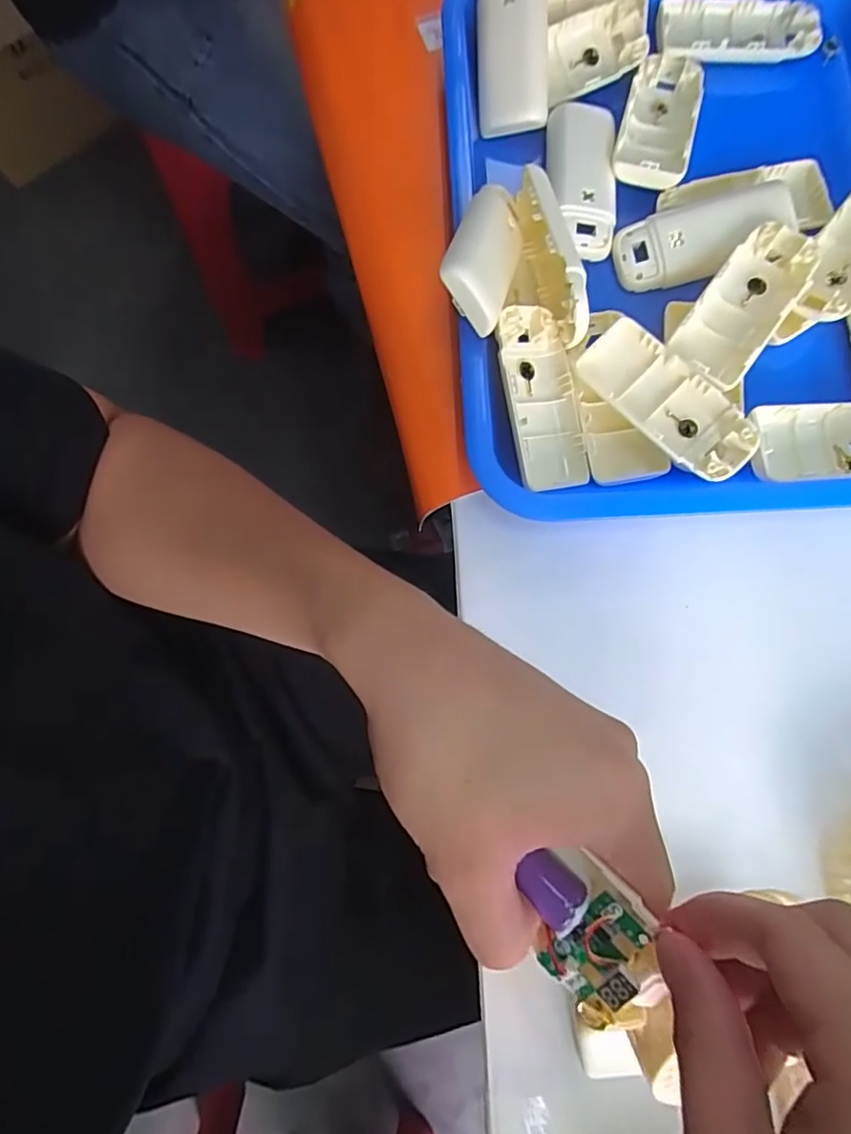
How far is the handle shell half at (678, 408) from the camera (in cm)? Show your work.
Endpoints: (596, 338), (742, 468)
Actual size ≈ 11.2 cm
Size in pixels = √((742 - 596)² + (468 - 338)²) = 195 px
Focal length ≈ 590 px
Depth = focal length × actual size / size in pixels = 590 × 11.2 / 195 = 33.9 cm
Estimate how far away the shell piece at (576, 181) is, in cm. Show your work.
Endpoints: (584, 103), (583, 261)
Actual size ≈ 9.9 cm
Size in pixels = √((584 - 583)² + (261 - 103)²) = 158 px
Depth = focal length × actual size / size in pixels = 590 × 9.9 / 158 = 37.0 cm
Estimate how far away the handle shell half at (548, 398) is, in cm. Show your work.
Endpoints: (523, 305), (559, 489)
Actual size ≈ 10.8 cm
Size in pixels = √((559 - 523)² + (489 - 305)²) = 187 px
Depth = focal length × actual size / size in pixels = 590 × 10.8 / 187 = 34.1 cm
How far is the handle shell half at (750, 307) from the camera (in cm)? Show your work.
Endpoints: (797, 232), (694, 371)
Actual size ≈ 10.2 cm
Size in pixels = √((797 - 694)² + (371 - 232)²) = 173 px
Depth = focal length × actual size / size in pixels = 590 × 10.2 / 173 = 34.8 cm
